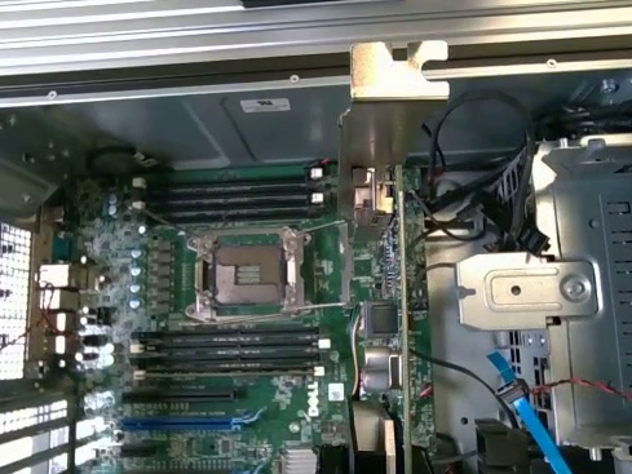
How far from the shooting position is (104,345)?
41.2cm

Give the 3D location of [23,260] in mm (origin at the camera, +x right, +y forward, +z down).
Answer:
(-223, 388, 18)

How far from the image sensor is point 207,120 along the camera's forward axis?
1.090 ft

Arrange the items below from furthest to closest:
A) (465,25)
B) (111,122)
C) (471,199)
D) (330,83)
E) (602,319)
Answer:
(465,25)
(471,199)
(111,122)
(602,319)
(330,83)

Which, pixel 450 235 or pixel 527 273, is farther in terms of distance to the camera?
pixel 450 235

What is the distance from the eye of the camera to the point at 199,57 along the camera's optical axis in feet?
1.584

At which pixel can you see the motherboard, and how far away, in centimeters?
[233,389], 39.2 centimeters

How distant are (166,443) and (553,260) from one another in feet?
1.037

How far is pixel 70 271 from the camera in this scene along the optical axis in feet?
1.322

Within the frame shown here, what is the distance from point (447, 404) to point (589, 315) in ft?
0.450

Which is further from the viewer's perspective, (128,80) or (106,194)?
(106,194)

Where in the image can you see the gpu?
(374,153)

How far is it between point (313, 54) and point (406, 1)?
0.241m

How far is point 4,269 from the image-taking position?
1.191 ft

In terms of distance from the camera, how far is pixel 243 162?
423mm

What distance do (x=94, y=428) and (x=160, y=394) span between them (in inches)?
2.46

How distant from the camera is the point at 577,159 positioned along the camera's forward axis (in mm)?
291

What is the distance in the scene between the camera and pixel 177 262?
0.422 meters

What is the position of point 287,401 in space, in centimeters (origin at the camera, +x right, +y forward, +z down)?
(-2.2, 39.2, 12.8)
